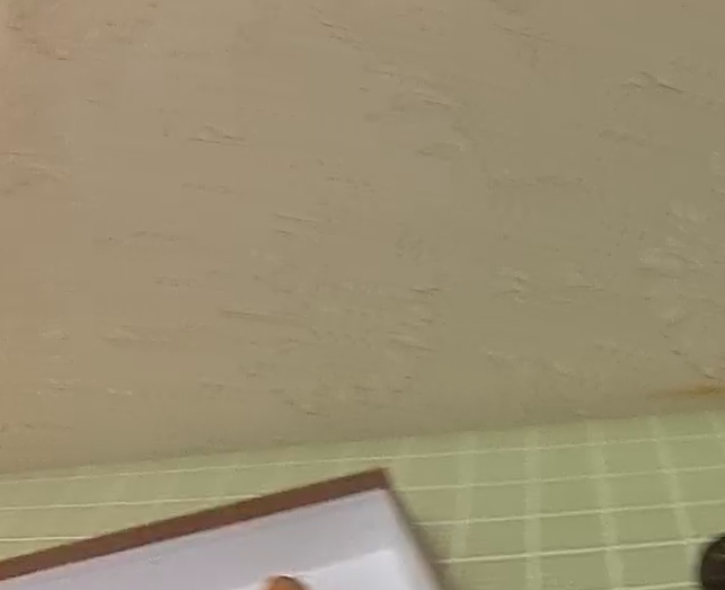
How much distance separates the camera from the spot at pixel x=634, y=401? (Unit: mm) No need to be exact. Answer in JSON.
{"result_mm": 518}

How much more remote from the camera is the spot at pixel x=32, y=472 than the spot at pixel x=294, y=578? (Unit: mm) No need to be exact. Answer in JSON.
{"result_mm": 218}

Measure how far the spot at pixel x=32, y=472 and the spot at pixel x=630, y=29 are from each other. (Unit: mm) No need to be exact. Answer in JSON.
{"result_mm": 497}

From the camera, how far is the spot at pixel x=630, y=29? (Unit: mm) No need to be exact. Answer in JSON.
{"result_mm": 460}

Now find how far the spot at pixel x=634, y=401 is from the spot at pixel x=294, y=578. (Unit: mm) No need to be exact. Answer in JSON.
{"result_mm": 270}

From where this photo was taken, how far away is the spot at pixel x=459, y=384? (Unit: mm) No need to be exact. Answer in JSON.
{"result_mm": 536}

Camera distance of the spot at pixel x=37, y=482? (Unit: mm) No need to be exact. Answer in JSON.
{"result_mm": 552}

